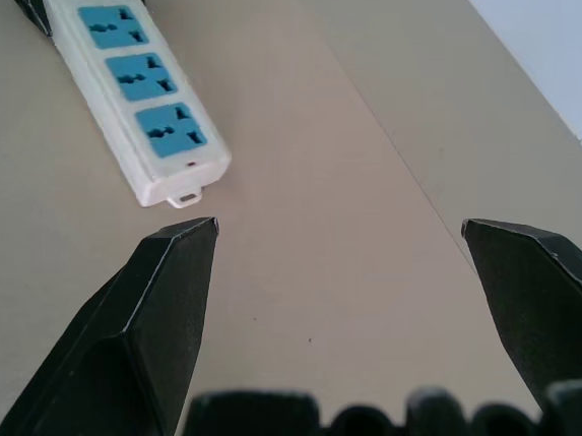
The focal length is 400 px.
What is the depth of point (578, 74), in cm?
55.4
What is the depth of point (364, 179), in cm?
34.2
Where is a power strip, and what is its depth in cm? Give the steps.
Position in the image: (167, 145)
Endpoints: (84, 96), (168, 49)
Size in pixels = √((168 − 84)² + (96 − 49)²) = 96 px
True size ≈ 5.8 cm
Depth = focal length × true size ÷ size in pixels = 400 × 5.8 ÷ 96 = 24.2 cm
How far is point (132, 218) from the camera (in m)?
0.23
